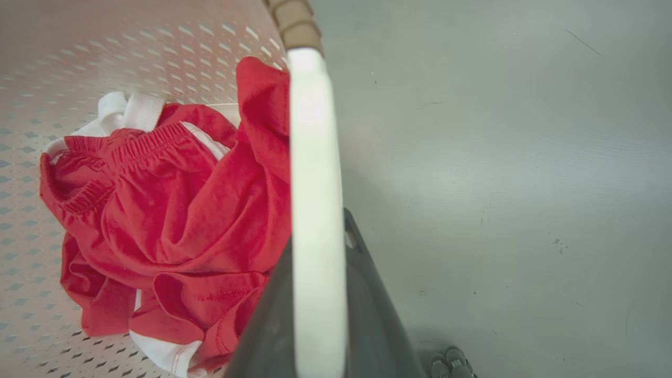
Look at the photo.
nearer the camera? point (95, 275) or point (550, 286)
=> Point (550, 286).
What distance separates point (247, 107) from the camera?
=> 13.5 cm.
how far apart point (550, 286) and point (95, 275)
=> 36.9 cm.
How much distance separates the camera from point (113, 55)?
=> 14.7 cm.
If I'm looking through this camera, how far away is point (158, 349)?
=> 17.2 cm.
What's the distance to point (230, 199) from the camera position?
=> 16.3 cm.
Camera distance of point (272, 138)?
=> 15.1 cm.
